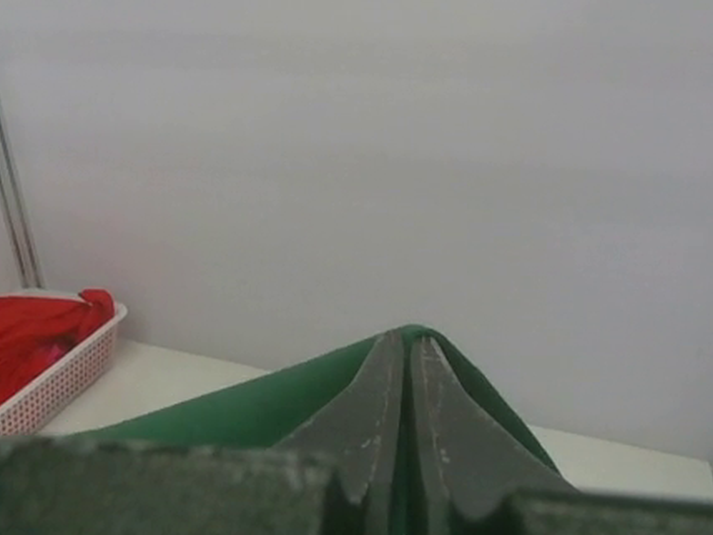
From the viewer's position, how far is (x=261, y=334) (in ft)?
3.323

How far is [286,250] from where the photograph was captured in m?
0.916

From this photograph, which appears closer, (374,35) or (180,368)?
(374,35)

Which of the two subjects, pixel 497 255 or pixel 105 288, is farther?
pixel 105 288

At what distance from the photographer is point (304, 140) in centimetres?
82.4

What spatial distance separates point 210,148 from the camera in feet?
2.881

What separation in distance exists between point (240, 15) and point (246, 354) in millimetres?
527

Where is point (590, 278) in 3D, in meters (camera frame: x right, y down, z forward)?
(0.278, 0.012, 0.781)

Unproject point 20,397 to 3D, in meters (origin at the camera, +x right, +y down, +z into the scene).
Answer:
(-0.450, 0.175, 0.861)

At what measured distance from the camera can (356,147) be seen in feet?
2.637

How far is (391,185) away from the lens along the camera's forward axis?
812 millimetres

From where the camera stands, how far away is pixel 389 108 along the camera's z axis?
766 millimetres

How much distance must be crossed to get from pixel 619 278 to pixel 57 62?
2.635 ft

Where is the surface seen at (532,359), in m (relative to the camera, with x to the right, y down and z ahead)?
(0.231, 0.120, 0.867)

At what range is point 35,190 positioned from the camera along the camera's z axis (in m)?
1.033

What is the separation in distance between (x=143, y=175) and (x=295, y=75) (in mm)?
302

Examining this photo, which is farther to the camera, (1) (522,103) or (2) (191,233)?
(2) (191,233)

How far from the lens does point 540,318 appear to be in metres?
0.832

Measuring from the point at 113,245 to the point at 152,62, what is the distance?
32.9 centimetres

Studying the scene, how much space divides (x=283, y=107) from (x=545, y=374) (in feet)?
1.608

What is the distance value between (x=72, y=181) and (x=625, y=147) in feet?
2.609
